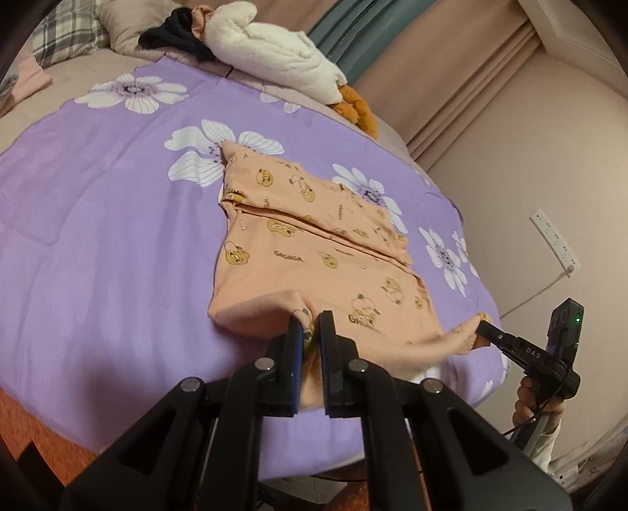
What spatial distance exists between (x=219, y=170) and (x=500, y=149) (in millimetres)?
1708

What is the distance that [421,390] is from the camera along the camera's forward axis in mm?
64

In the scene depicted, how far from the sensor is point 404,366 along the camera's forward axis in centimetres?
16.0

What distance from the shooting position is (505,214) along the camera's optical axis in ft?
3.475

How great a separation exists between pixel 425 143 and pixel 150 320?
184.6 cm

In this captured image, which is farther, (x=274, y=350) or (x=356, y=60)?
(x=356, y=60)

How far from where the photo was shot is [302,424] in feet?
0.490

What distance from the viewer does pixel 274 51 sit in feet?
1.510

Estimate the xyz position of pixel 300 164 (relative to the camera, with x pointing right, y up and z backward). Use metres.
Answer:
(-0.026, 0.178, -0.439)

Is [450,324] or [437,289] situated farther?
[437,289]

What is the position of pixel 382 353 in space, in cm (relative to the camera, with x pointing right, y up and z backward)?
(4.6, -6.5, -15.0)

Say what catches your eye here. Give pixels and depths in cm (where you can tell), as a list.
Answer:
- garment (314, 252): 27.6 cm
- bed (98, 244)

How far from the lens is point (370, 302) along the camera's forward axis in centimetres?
28.2

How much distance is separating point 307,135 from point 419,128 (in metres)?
1.271

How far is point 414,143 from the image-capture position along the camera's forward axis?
1.485 meters

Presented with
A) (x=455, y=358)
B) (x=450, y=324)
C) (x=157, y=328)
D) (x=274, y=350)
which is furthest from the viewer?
(x=450, y=324)

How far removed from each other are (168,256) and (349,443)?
21.7 cm

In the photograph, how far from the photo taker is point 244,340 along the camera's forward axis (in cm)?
16.6
